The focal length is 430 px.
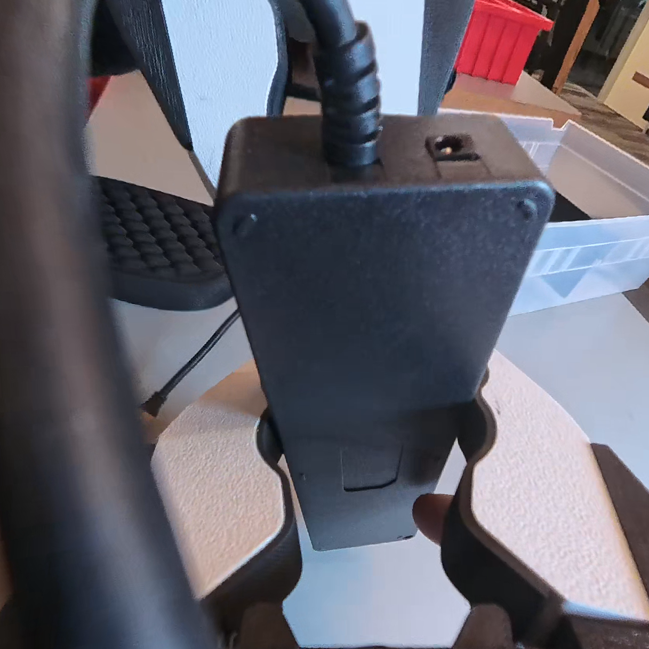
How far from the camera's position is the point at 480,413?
9.4cm

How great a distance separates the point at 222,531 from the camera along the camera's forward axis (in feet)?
0.230

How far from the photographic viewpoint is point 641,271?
42.4 centimetres

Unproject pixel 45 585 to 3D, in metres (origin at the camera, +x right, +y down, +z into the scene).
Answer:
(-0.021, 0.020, 0.033)

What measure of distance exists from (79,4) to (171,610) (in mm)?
52

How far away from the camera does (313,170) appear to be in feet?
0.190

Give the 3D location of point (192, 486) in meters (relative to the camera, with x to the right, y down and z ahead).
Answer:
(-0.024, 0.031, 0.080)

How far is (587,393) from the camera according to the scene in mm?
320

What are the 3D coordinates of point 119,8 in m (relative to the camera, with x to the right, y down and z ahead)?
(-0.047, -0.072, 0.121)

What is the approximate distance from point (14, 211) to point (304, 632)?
0.663 feet

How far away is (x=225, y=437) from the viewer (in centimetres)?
9.3

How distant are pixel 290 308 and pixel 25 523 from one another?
41mm

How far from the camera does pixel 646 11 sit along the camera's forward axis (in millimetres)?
4605

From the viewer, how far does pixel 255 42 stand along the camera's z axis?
4.77 inches

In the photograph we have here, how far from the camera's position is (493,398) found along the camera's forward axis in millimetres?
98

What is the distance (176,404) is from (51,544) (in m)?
0.241

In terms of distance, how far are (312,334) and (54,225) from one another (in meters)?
0.038
